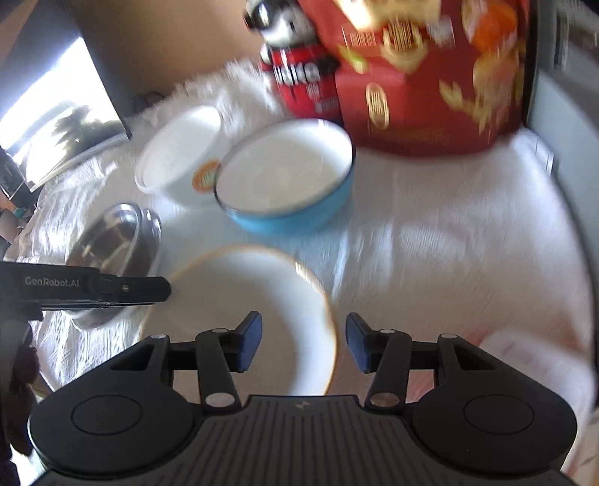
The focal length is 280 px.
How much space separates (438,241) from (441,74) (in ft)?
0.540

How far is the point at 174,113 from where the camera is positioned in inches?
16.93

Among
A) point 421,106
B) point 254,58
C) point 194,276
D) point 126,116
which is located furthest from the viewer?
point 126,116

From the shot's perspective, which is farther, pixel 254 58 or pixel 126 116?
pixel 126 116

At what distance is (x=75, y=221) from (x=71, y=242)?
0.042 metres

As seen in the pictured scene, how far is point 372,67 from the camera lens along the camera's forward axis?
8.97 inches

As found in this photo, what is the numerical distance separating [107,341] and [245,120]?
1.216ft

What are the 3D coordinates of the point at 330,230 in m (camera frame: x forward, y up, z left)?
(0.278, 0.021, -0.029)

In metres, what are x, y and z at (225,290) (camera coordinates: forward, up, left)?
(0.166, -0.024, 0.046)

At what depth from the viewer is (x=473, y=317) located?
18.8 cm

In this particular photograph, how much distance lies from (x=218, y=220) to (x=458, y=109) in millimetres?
306

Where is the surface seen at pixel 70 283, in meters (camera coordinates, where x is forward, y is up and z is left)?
(0.161, -0.025, 0.179)

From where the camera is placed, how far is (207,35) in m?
0.348

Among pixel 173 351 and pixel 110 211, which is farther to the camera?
pixel 110 211

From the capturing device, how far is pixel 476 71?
19.8 cm

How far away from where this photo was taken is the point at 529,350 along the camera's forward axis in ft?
0.448

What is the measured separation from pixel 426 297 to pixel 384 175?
155 millimetres

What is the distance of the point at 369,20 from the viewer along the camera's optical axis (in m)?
0.181

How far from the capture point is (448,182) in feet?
0.891

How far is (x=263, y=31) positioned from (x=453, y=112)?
222 millimetres

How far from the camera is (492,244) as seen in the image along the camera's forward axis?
0.711 ft

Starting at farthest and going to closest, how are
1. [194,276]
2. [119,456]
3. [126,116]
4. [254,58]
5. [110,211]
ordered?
[126,116] → [254,58] → [110,211] → [194,276] → [119,456]

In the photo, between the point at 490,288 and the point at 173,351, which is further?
the point at 490,288
